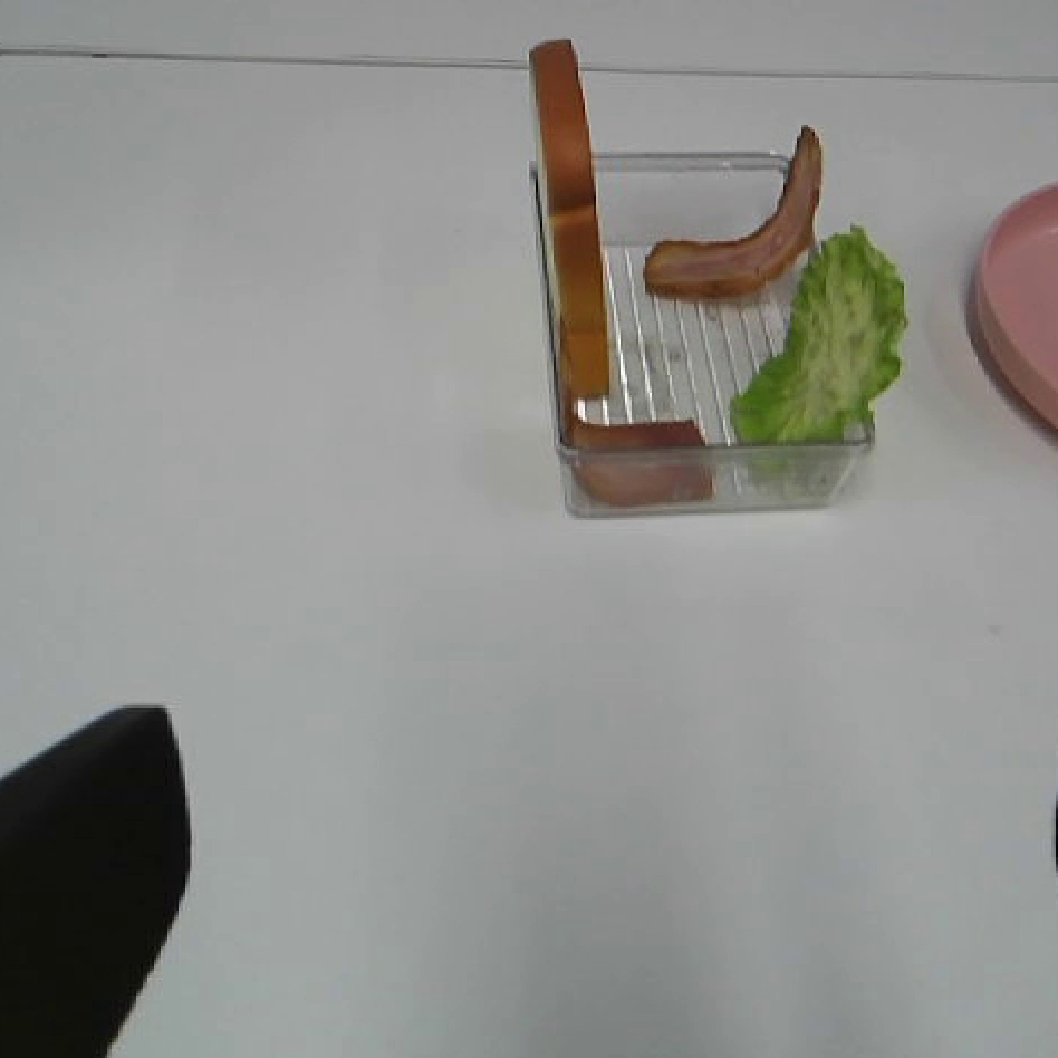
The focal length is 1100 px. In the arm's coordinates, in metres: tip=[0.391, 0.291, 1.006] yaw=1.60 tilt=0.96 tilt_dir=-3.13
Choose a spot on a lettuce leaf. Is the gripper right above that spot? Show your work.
Lettuce leaf: pixel (838, 362)
Where the gripper would land: below the picture
Error right in the picture: about 0.107 m
Error up in the picture: about 0.272 m
Picture right, in the arm's axes = (cos(yaw), sin(yaw)) = (cos(1.60), sin(1.60)) = (-0.029, 1.000)
Picture up, in the arm's axes = (-sin(yaw), cos(yaw)) = (-1.000, -0.029)
Move = error right * picture right + error up * picture up = 0.107 * (-0.029, 1.000) + 0.272 * (-1.000, -0.029) = (-0.275, 0.099) m
Target = tip + move = (0.391, 0.291) + (-0.275, 0.099) = (0.116, 0.390) m
Distance to move = sqrt((-0.275)^2 + 0.099^2) = 0.292 m
Lined up (within 0.02 m)? 0.292 >= 0.02, so no
